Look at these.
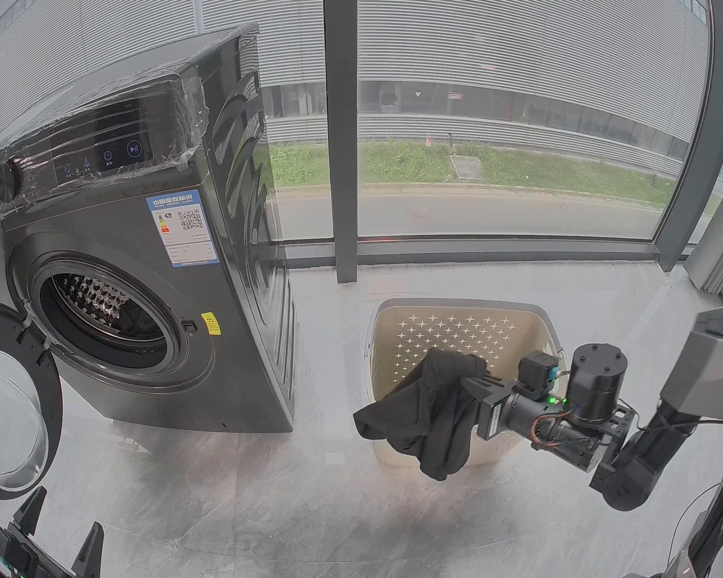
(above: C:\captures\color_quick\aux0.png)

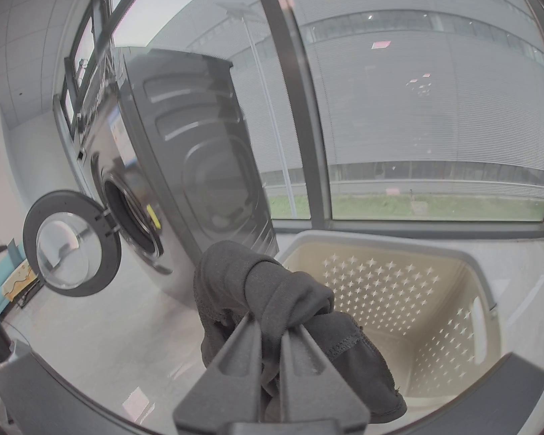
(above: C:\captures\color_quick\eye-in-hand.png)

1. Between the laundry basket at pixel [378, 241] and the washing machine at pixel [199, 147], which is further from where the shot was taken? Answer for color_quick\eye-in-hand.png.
the washing machine
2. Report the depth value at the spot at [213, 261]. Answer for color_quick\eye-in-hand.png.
roughly 0.11 m
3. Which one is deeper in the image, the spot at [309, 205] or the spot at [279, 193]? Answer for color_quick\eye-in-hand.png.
the spot at [279, 193]
